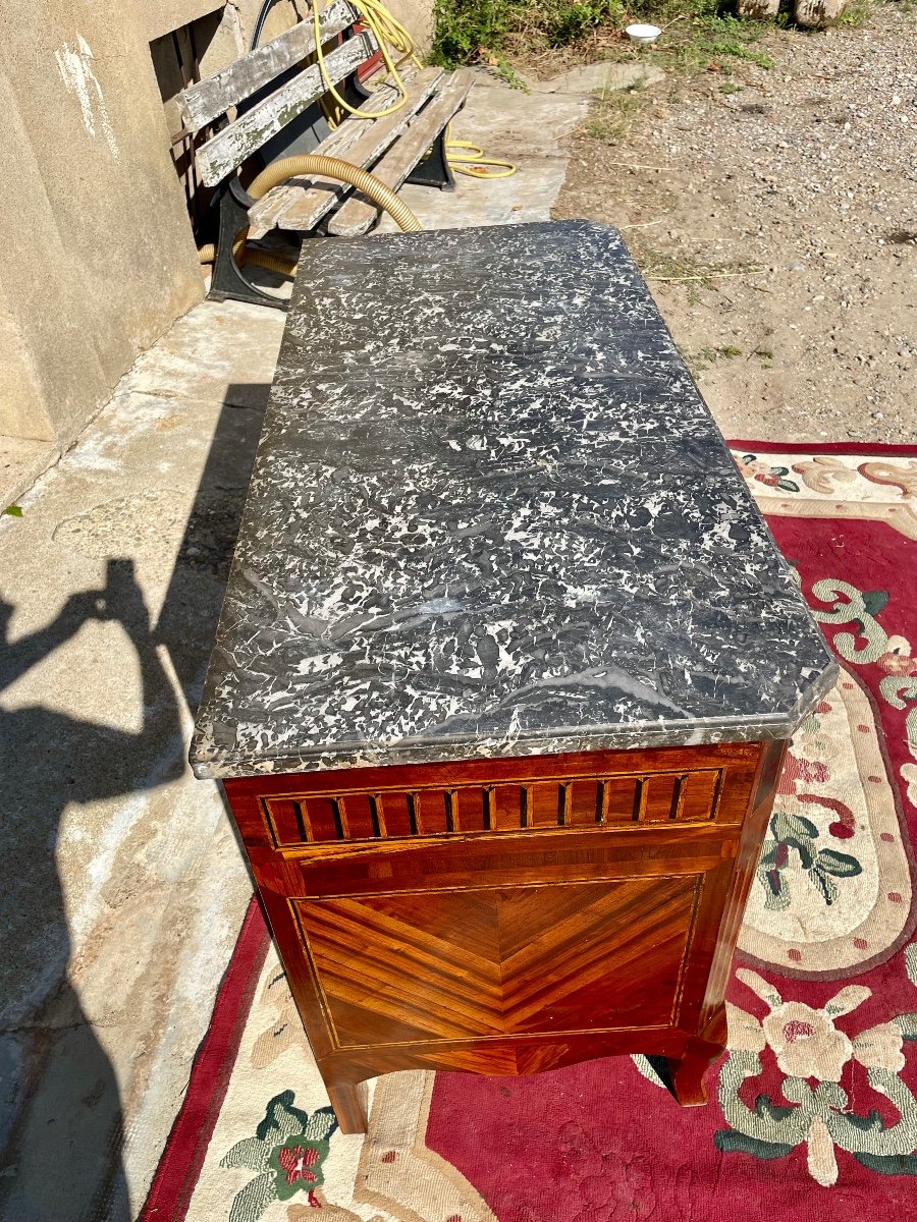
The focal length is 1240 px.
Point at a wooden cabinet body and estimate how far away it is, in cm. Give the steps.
Position in the image: (513, 908)
Opposite edges: (273, 928), (747, 888)
Apparent size = sqrt((747 - 273)^2 + (928 - 888)^2) = 476 px
True size: about 46.3 cm
Depth = focal length * true size / apparent size = 1240 * 46.3 / 476 = 120.6 cm
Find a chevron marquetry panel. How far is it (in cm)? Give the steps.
Position in the image: (499, 960)
Opposite edges: (316, 971), (686, 946)
Apparent size = sqrt((686 - 316)^2 + (971 - 946)^2) = 371 px
True size: about 37.5 cm
Depth = focal length * true size / apparent size = 1240 * 37.5 / 371 = 125.3 cm
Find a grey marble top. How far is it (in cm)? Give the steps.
Position in the image: (494, 524)
Opposite edges: (264, 422), (831, 671)
Apparent size = sqrt((831 - 264)^2 + (671 - 422)^2) = 619 px
True size: about 62.2 cm
Depth = focal length * true size / apparent size = 1240 * 62.2 / 619 = 124.6 cm
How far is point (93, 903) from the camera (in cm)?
168.9
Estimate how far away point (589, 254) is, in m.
1.76
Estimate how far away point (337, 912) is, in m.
1.21
